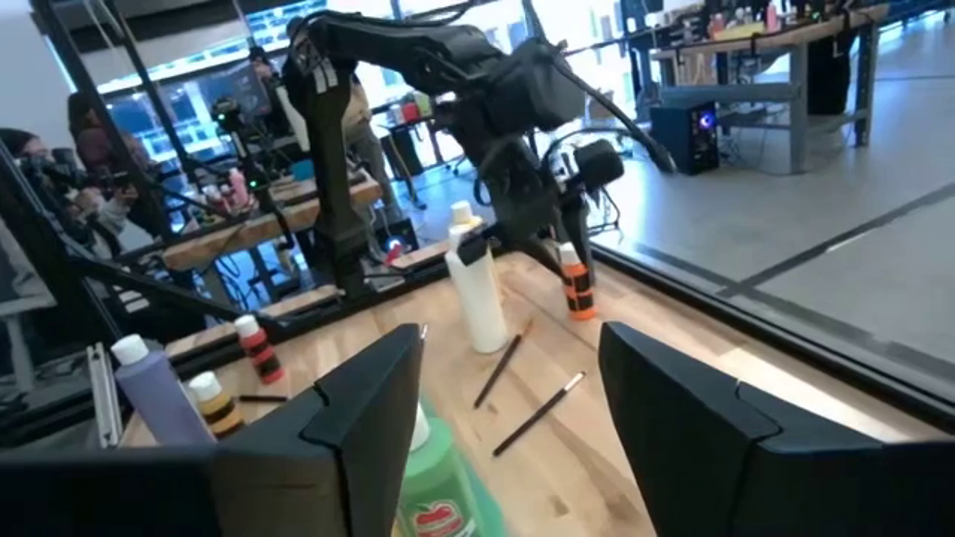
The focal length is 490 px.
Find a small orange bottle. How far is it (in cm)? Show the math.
Location: (578, 290)
Edge pixels: (569, 244), (584, 320)
Span in pixels = √((584 − 569)² + (320 − 244)²) = 77 px
Real span ≈ 10.3 cm
Depth = focal length × real span ÷ span in pixels = 490 × 10.3 ÷ 77 = 65.5 cm
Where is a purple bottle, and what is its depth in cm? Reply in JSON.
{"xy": [146, 379], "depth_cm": 51.2}
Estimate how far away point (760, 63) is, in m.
3.397
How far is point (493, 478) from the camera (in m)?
0.436
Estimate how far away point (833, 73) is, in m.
3.118
